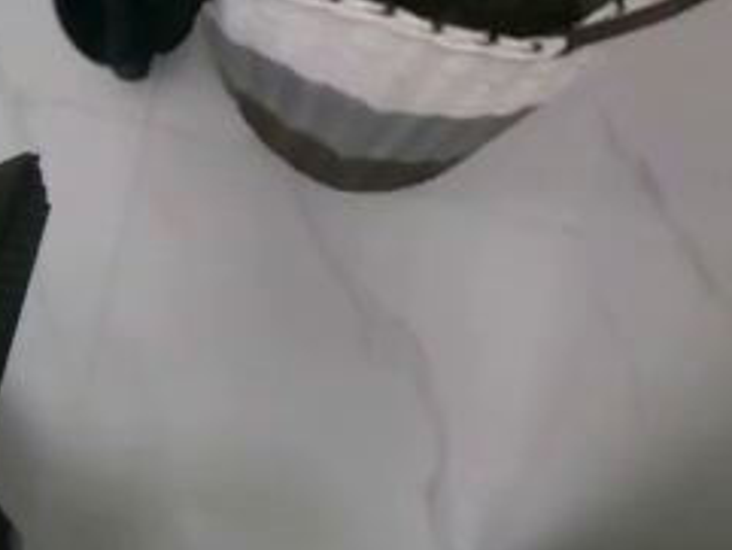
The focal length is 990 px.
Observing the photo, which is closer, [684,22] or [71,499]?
[71,499]

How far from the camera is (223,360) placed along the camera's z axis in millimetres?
982

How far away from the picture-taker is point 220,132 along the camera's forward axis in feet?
3.340

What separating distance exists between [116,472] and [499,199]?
0.496m

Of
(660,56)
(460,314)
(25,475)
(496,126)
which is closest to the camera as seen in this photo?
(496,126)

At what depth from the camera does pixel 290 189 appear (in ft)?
3.366

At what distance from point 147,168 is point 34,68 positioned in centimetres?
15.3

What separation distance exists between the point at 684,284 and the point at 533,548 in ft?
1.145

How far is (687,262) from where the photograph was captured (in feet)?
3.771

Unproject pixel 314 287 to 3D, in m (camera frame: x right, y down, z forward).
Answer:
(-0.054, 0.012, 1.018)

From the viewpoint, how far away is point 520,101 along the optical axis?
729 millimetres

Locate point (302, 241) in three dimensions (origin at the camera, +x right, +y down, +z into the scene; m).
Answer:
(-0.067, -0.036, 1.022)

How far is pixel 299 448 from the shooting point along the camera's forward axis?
38.99 inches

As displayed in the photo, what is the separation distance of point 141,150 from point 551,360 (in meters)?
0.491

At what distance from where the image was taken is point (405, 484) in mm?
1016

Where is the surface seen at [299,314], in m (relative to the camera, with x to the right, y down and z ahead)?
(-0.069, 0.039, 1.010)

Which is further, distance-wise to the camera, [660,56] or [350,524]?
[660,56]

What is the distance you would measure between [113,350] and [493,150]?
46.6 cm

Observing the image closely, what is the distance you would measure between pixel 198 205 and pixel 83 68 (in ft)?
0.606

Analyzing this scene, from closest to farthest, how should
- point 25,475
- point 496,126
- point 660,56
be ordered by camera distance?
point 496,126, point 25,475, point 660,56

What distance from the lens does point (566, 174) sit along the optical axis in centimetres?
112.5

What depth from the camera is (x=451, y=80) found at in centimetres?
68.0
